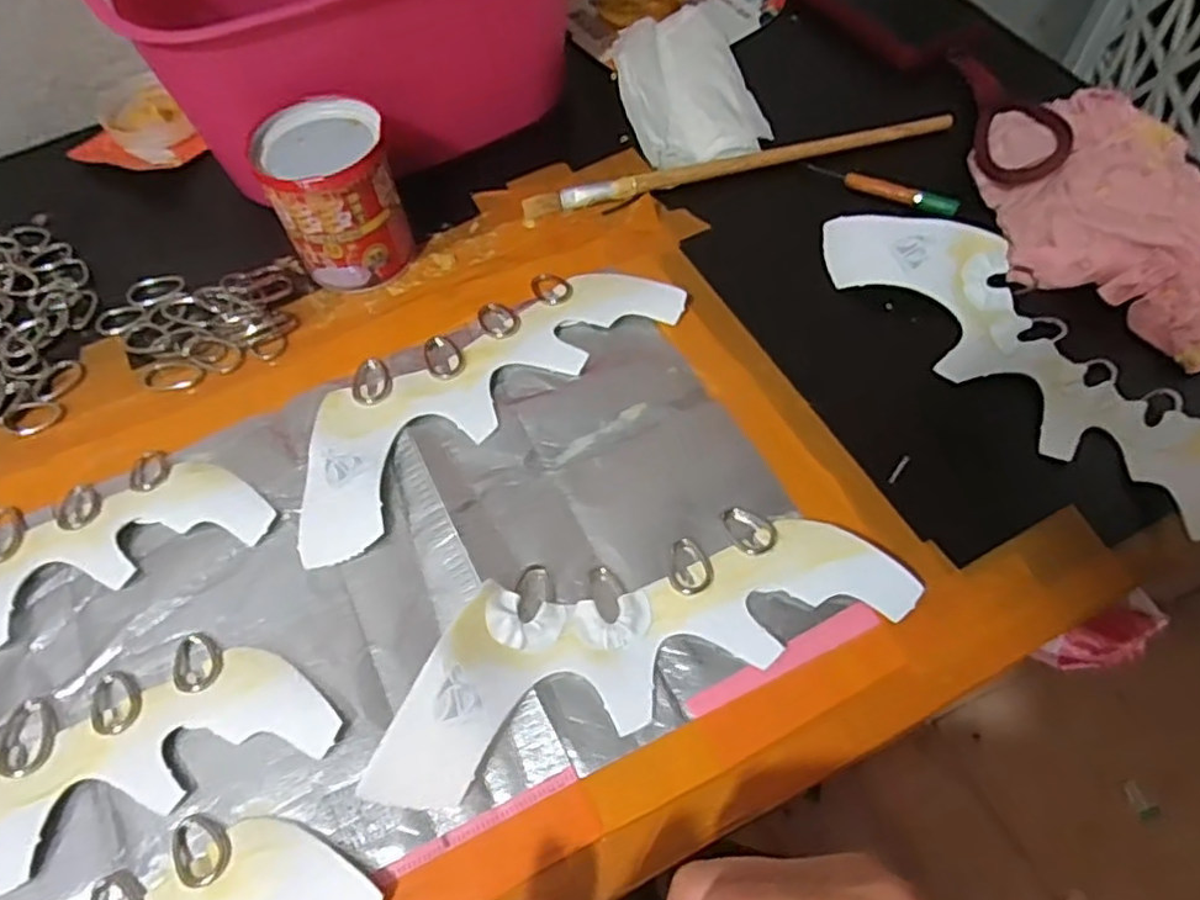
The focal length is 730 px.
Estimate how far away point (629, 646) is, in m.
0.308
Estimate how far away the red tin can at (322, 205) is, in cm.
40.0
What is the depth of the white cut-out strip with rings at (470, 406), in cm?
38.2
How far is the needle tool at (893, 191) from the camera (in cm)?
43.6
